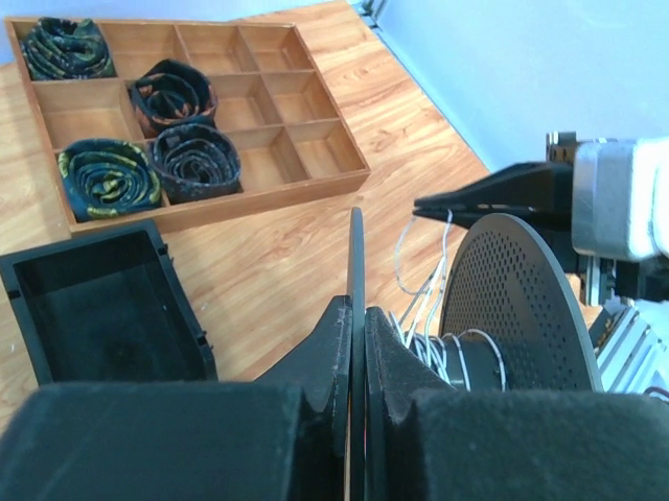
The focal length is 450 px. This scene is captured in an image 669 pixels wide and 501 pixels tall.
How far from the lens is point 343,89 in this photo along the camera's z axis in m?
0.711

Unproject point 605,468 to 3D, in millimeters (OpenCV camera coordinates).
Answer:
(19, 15, 29)

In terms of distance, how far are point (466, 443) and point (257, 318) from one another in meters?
0.482

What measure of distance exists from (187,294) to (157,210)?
9.3 centimetres

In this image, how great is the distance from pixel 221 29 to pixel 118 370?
450mm

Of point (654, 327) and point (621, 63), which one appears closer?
point (621, 63)

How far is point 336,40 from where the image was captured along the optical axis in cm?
75.6

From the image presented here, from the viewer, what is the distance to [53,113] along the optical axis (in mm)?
506

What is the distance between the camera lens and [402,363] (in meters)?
0.092

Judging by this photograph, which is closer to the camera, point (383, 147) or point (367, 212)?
point (367, 212)

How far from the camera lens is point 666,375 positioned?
0.713 m

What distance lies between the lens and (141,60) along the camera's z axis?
22.91 inches

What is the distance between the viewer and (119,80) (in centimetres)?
50.9

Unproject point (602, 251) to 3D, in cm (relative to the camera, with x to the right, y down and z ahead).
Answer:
(9.8, 0.0, 15.9)

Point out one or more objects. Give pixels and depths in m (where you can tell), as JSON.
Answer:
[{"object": "hub", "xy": [468, 363], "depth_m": 0.177}, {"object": "cables", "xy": [431, 357]}]

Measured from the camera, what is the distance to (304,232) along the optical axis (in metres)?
0.570

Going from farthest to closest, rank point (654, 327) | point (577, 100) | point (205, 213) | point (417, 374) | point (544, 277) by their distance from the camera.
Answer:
point (654, 327) → point (577, 100) → point (205, 213) → point (544, 277) → point (417, 374)

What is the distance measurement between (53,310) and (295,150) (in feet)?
1.005
